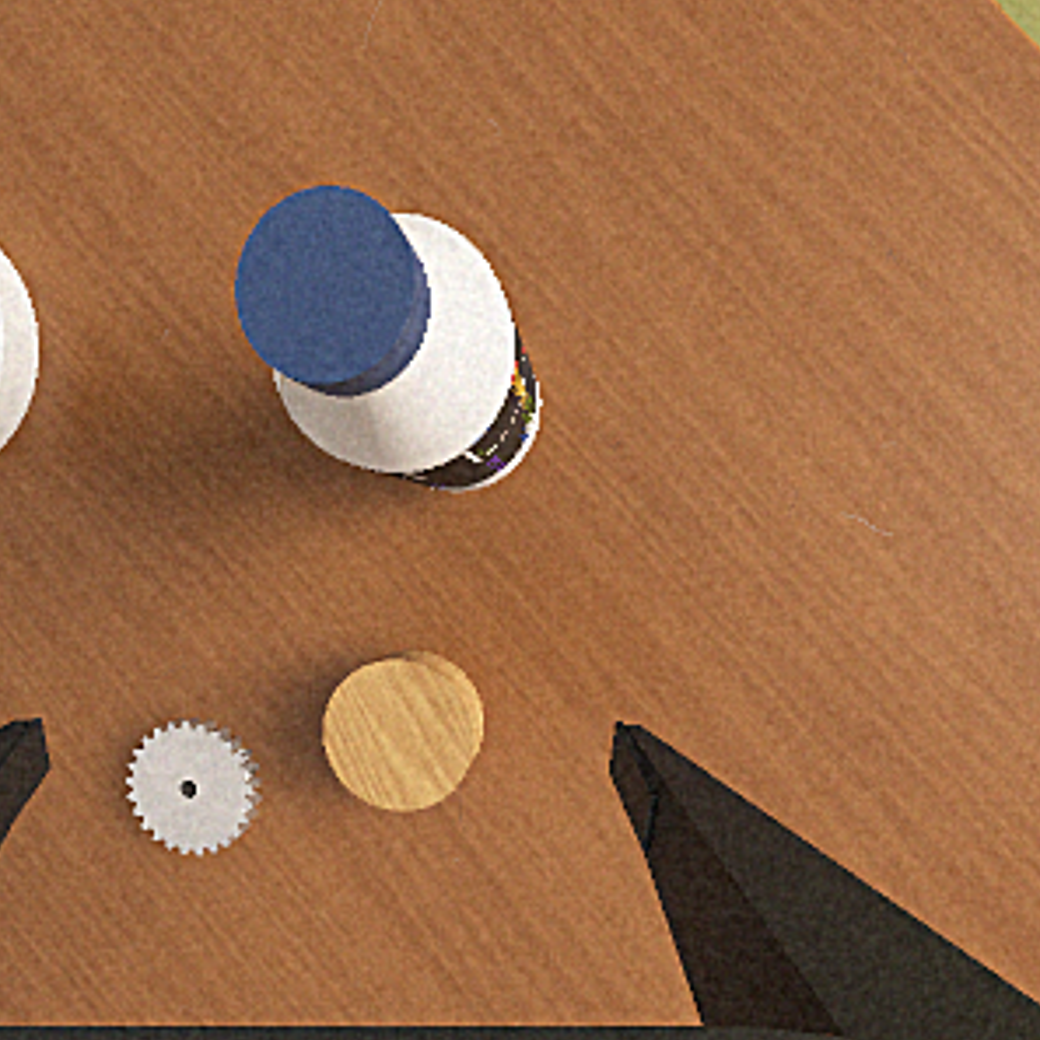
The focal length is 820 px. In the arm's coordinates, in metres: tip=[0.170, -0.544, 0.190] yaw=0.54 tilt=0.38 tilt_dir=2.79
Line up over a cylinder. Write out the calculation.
Cylinder: pixel (404, 730)
Spot straight below the gripper: (456, 647)
Offset right in the picture ~ -0.012 m
Offset up in the picture ~ -0.023 m
Picture right, in the arm's axes = (cos(yaw), sin(yaw)) = (cos(0.54), sin(0.54)) = (0.858, 0.514)
Picture up, in the arm's axes = (-sin(yaw), cos(yaw)) = (-0.514, 0.858)
Move = offset right * picture right + offset up * picture up = -0.012 * (0.858, 0.514) + (-0.023) * (-0.514, 0.858) = (0.002, -0.026) m
Target = tip + move = (0.170, -0.544) + (0.002, -0.026) = (0.172, -0.570) m
Length of the move = sqrt(0.002**2 + (-0.026)**2) = 0.026 m
Lined up to begin with (within 0.02 m)? 0.026 >= 0.02, so no
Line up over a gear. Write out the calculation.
Gear: pixel (204, 768)
Spot straight below the gripper: (456, 647)
Offset right in the picture ~ -0.086 m
Offset up in the picture ~ -0.045 m
Picture right, in the arm's axes = (cos(yaw), sin(yaw)) = (cos(0.54), sin(0.54)) = (0.858, 0.514)
Picture up, in the arm's axes = (-sin(yaw), cos(yaw)) = (-0.514, 0.858)
Move = offset right * picture right + offset up * picture up = -0.086 * (0.858, 0.514) + (-0.045) * (-0.514, 0.858) = (-0.051, -0.083) m
Target = tip + move = (0.170, -0.544) + (-0.051, -0.083) = (0.119, -0.627) m
Length of the move = sqrt((-0.051)**2 + (-0.083)**2) = 0.097 m
Lined up to begin with (within 0.02 m)? 0.097 >= 0.02, so no
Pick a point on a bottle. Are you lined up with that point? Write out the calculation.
Bottle: pixel (365, 323)
Spot straight below the gripper: (456, 647)
Offset right in the picture ~ 0.007 m, after correcting for the viewing angle (in raw pixels, the point is left of the landing spot)
Offset up in the picture ~ 0.068 m
Picture right, in the arm's axes = (cos(yaw), sin(yaw)) = (cos(0.54), sin(0.54)) = (0.858, 0.514)
Picture up, in the arm's axes = (-sin(yaw), cos(yaw)) = (-0.514, 0.858)
Move = offset right * picture right + offset up * picture up = 0.007 * (0.858, 0.514) + 0.068 * (-0.514, 0.858) = (-0.029, 0.062) m
Target = tip + move = (0.170, -0.544) + (-0.029, 0.062) = (0.141, -0.482) m
Length of the move = sqrt((-0.029)**2 + 0.062**2) = 0.068 m
Lined up (within 0.02 m)? 0.068 >= 0.02, so no
